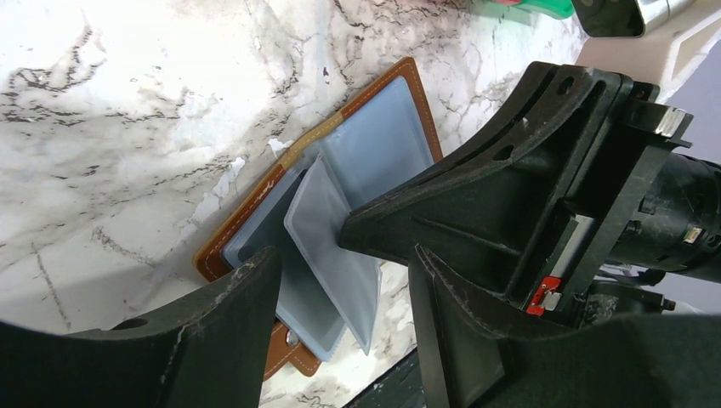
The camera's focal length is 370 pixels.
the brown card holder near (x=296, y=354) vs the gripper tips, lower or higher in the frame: Lower
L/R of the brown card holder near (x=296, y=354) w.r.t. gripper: Left
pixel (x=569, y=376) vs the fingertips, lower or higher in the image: Lower
